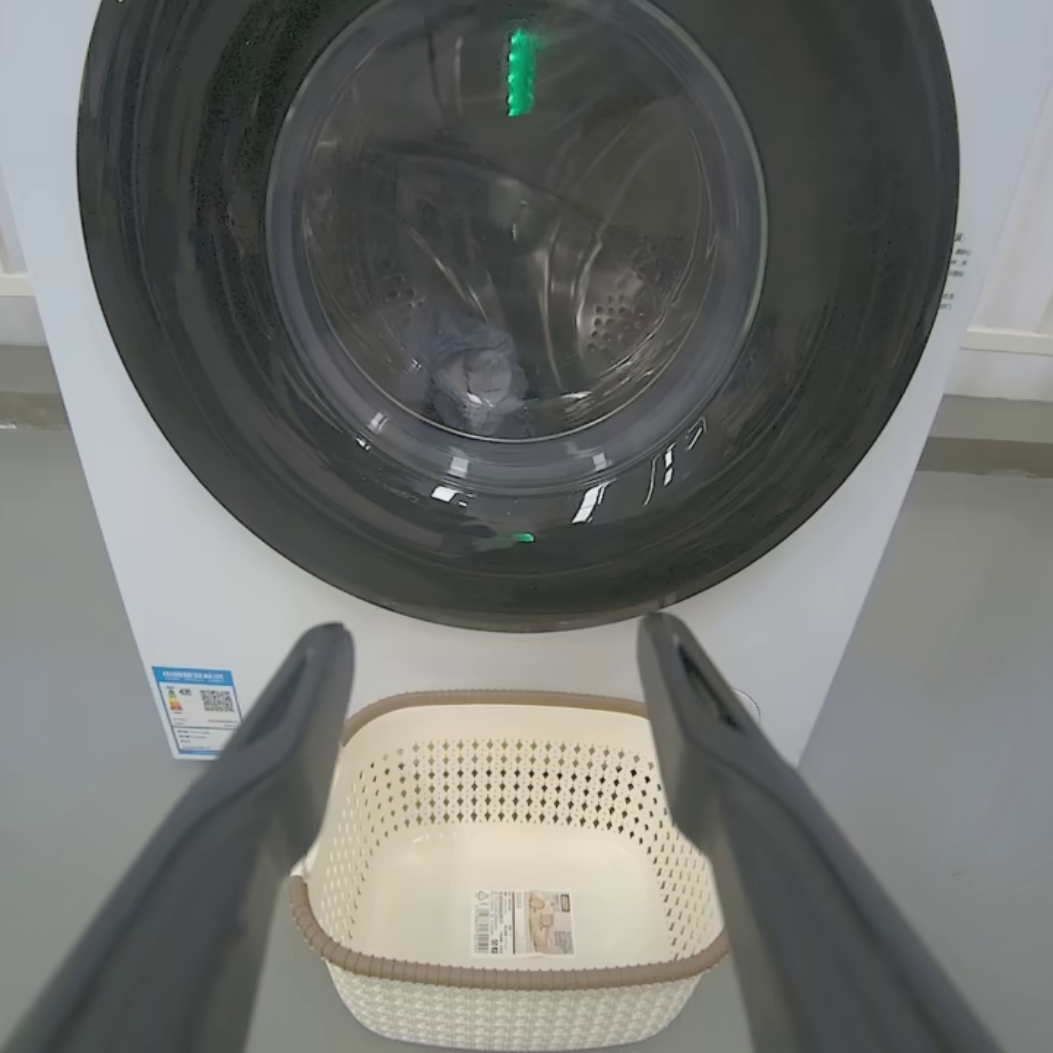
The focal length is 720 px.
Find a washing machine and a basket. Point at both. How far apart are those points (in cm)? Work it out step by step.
Washing machine: at (500, 265), depth: about 42.9 cm
Basket: at (500, 889), depth: about 54.2 cm
Gap across the image: about 43.7 cm
Depth gap = 54.2 - 42.9 = 11.3 cm
Straight-line distance = sqrt(gap across the image^2 + depth gap^2) = sqrt(43.7^2 + 11.3^2) = 45.1 cm
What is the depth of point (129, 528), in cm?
49.3
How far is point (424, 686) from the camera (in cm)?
57.4
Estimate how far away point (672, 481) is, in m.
0.45
